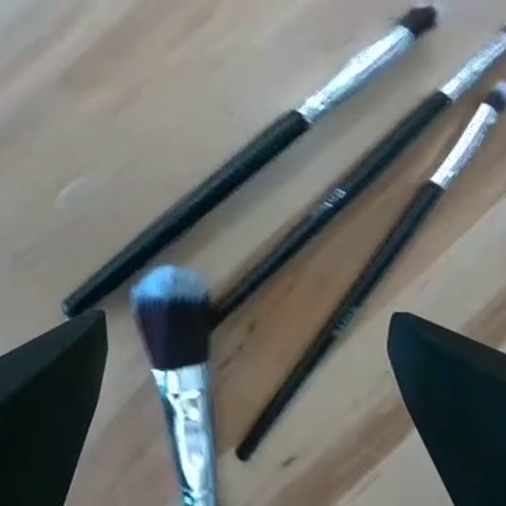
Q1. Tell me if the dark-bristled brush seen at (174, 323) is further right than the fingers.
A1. No

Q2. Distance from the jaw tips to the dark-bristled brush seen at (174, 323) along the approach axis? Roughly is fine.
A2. 1 centimetre

